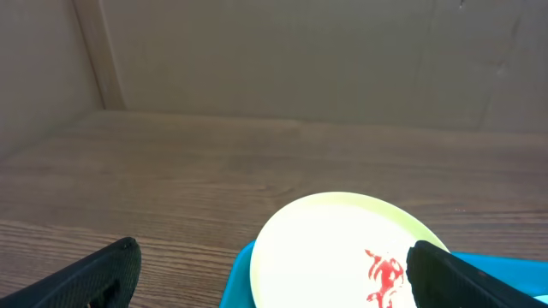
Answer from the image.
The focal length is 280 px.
The TCP must translate sideways to align with the tray seen at column 524, row 273, by 0.24 m right.
In the tool frame, the up-or-down offset from the tool line to the tray seen at column 524, row 273 is 0.15 m down.
Relative to the camera, the tray seen at column 524, row 273 sits at a depth of 0.27 m.
